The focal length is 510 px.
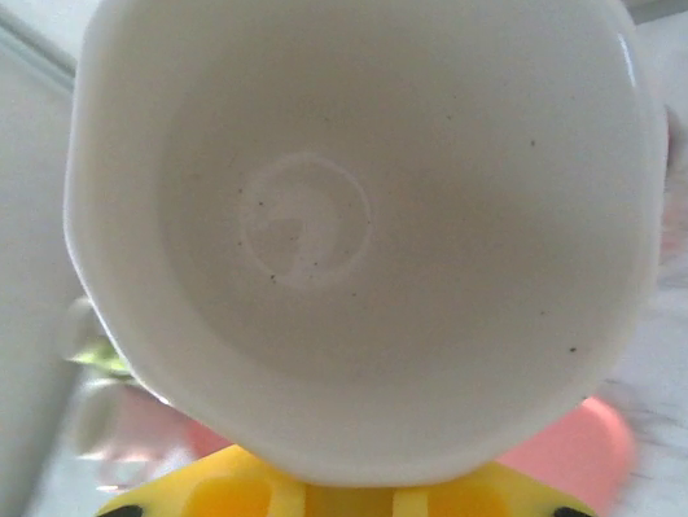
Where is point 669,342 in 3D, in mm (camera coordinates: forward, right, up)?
(353, 228, -59)

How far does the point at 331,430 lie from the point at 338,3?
0.064 m

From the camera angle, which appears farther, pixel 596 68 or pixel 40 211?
pixel 40 211

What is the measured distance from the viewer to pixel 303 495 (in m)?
0.066

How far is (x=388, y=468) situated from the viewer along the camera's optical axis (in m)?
0.065

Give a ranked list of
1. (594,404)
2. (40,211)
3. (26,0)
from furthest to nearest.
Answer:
(40,211)
(26,0)
(594,404)

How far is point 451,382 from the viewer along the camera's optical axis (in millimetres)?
77

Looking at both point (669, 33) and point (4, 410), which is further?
point (4, 410)

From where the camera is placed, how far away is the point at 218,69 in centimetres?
8.2

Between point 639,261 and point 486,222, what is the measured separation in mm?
28

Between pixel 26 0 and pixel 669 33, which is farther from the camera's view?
pixel 26 0

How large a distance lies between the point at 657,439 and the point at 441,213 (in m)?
0.327

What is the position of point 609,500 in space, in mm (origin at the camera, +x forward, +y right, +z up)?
(334, 176, -161)

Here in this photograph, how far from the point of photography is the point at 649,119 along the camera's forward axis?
70 mm

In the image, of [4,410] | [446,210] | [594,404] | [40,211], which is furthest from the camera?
[40,211]

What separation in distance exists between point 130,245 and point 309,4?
0.045 meters

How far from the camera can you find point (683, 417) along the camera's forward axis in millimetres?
331

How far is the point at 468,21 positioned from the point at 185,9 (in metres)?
0.042

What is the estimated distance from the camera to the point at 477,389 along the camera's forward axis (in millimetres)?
75

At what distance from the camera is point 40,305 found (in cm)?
75.0

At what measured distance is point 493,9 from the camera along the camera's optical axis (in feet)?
0.247

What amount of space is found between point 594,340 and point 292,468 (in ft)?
0.145

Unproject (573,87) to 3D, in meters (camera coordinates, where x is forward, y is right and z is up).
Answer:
(0.076, 0.034, 0.026)
